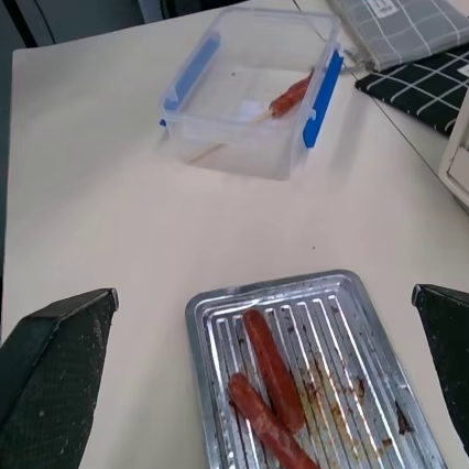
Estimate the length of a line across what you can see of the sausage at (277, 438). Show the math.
True span ~ 1.6 cm
Opposite edges: (267, 447), (287, 431)
Span in the image = sqrt((287 - 267)**2 + (447 - 431)**2) = 26 px
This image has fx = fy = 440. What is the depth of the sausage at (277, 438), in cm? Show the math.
Depth = focal length * true span / span in the image = 440 * 1.6 / 26 = 27.1 cm
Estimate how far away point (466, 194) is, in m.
0.36
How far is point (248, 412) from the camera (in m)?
0.27
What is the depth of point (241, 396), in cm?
27.9
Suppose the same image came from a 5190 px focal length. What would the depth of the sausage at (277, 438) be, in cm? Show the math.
Depth = focal length * true span / span in the image = 5190 * 1.6 / 26 = 319.4 cm
